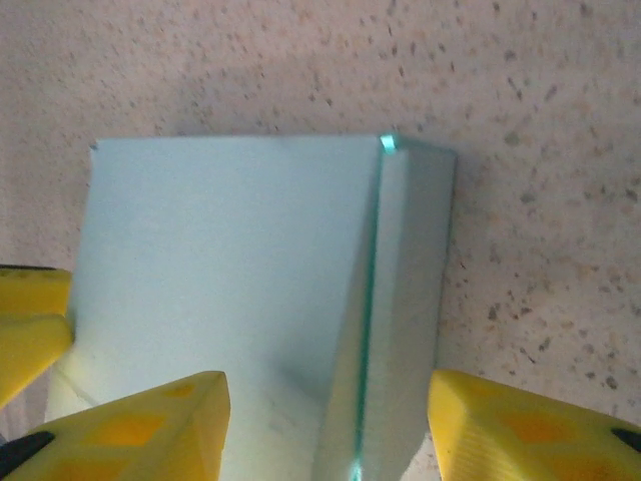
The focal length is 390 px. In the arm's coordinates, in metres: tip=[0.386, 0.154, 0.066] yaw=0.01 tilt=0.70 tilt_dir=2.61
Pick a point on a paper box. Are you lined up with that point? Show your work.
Paper box: at (230, 261)
Where the gripper would land if lowered vertically: (330, 388)
Gap right in the picture ~ -0.041 m
Gap up in the picture ~ 0.026 m
Picture right, in the arm's axes = (cos(yaw), sin(yaw)) = (cos(0.01), sin(0.01)) = (1.000, 0.010)
Picture up, in the arm's axes = (-sin(yaw), cos(yaw)) = (-0.010, 1.000)
Move = gap right * picture right + gap up * picture up = -0.041 * (1.000, 0.010) + 0.026 * (-0.010, 1.000) = (-0.041, 0.026) m
New position = tip + move = (0.386, 0.154) + (-0.041, 0.026) = (0.345, 0.180) m
Length of the move = sqrt((-0.041)**2 + 0.026**2) = 0.049 m
Lined up (within 0.02 m)? 0.049 >= 0.02, so no
